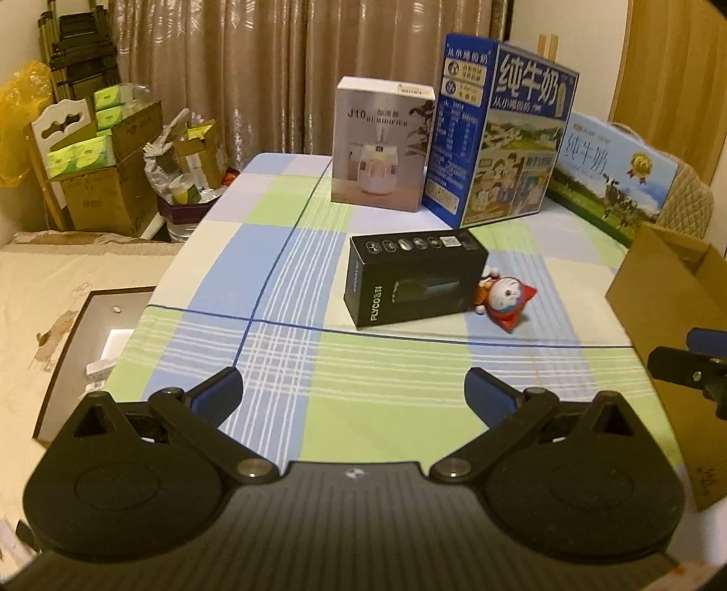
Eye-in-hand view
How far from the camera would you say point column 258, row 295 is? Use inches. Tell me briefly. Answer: Roughly 13.8 inches.
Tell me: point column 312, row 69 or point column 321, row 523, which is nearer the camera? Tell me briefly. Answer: Point column 321, row 523.
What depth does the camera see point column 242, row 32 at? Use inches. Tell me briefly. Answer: 43.3 inches, roughly.
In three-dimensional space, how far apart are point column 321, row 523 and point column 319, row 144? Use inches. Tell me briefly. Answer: ~60.9 inches
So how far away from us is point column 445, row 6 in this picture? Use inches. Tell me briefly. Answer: 38.8 inches.
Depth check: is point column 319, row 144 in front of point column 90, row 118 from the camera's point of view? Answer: No.
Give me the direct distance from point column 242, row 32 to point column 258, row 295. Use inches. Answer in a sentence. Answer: I get 54.8 inches.
